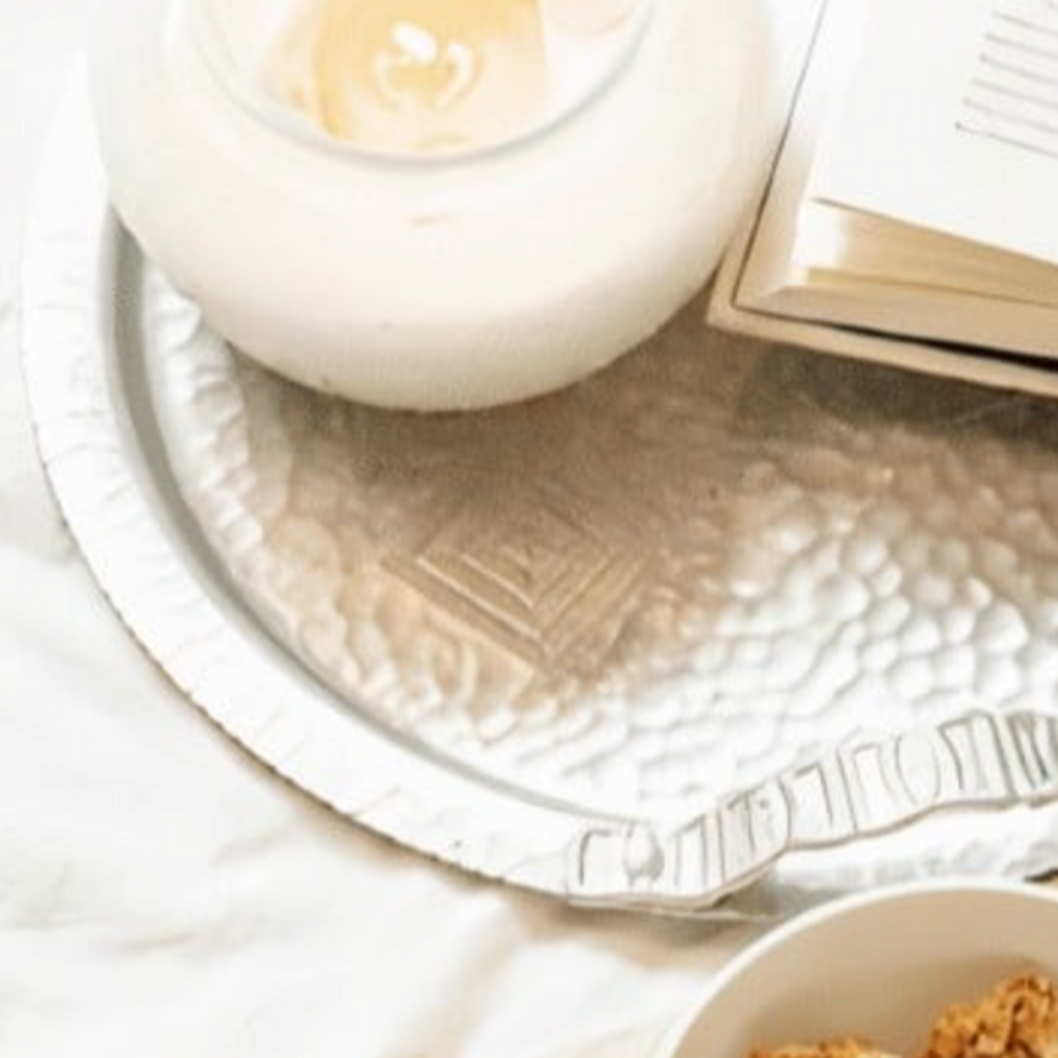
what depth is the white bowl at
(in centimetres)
92.6 cm
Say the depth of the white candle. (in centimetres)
98.8 cm
